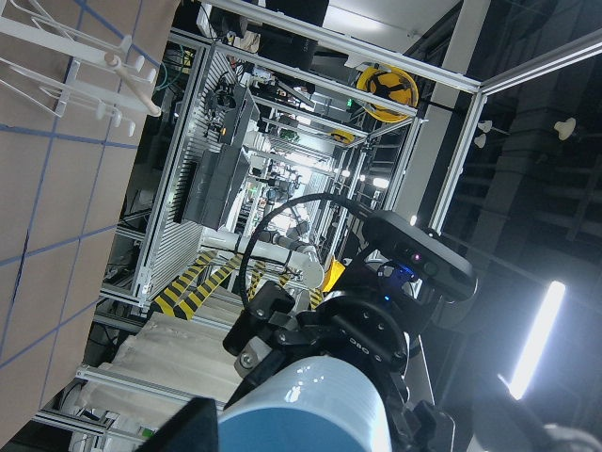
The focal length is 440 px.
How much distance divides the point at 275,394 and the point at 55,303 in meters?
1.086

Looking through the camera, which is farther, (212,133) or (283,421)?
(212,133)

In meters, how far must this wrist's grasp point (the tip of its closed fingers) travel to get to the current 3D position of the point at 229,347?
0.093

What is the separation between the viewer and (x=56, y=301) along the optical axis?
1052 mm

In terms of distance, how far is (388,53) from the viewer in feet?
4.109

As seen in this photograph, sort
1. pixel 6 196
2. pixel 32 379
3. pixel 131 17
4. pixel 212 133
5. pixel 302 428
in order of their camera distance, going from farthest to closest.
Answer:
1. pixel 212 133
2. pixel 32 379
3. pixel 131 17
4. pixel 6 196
5. pixel 302 428

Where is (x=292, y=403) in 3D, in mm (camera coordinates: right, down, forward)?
(-4, 55, 137)

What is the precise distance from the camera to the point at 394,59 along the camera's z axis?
125.6 cm

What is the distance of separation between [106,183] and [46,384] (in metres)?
0.554

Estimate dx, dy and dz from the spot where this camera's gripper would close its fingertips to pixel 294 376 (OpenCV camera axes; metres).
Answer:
(-0.016, 0.000, 0.009)

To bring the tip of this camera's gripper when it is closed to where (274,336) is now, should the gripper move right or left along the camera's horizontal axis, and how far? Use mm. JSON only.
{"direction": "left", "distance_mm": 28}

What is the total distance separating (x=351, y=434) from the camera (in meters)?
0.131

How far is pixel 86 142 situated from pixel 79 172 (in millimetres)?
69

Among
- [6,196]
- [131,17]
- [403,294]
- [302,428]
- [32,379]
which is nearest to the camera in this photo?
[302,428]

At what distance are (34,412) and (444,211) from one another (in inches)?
49.65

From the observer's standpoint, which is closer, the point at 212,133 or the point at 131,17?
the point at 131,17

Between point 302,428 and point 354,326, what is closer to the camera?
point 302,428

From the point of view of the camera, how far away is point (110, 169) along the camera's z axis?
112.6cm

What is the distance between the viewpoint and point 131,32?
0.999 m

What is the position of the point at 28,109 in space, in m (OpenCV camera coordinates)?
(-0.449, -0.193, 0.711)

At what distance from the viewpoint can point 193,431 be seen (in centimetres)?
12.2

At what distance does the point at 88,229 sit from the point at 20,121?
45.4cm

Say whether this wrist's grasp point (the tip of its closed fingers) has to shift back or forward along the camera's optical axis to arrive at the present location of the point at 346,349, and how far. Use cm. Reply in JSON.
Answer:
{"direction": "forward", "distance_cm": 11.6}

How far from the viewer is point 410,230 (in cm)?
30.4

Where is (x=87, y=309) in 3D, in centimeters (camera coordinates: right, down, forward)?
(-63.3, 23.8, 127.5)

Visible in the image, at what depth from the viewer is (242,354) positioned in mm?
225

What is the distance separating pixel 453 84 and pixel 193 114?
3.623 ft
